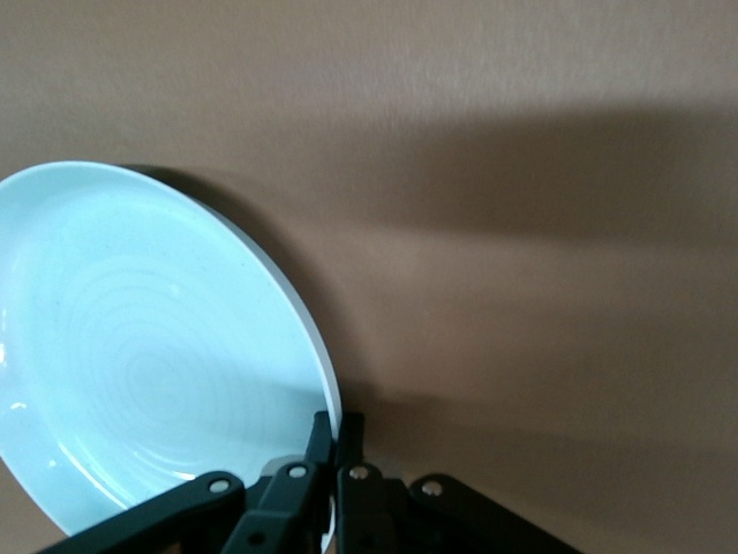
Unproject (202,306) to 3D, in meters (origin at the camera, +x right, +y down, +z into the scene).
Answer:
(-0.062, 0.010, 0.163)

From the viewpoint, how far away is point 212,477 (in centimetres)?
11.3

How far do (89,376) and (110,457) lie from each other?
0.041m

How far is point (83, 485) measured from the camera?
0.677ft

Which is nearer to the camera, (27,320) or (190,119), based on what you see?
(190,119)

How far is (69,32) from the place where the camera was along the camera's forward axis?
15.2cm

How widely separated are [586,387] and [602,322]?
0.068 ft

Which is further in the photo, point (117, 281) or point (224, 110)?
point (117, 281)

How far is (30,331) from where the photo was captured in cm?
19.7

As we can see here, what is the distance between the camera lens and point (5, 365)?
0.201m

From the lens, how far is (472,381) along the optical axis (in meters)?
0.141

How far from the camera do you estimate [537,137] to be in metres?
0.115

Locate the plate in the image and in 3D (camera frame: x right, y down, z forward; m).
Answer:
(149, 347), at (-0.090, 0.028, 0.180)

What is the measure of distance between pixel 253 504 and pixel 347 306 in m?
0.064

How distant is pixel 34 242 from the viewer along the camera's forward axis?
0.177 metres

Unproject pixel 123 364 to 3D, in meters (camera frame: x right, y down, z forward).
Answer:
(-0.105, 0.036, 0.188)

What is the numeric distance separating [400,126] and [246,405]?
0.117m

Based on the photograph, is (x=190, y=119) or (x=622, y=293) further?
(x=190, y=119)
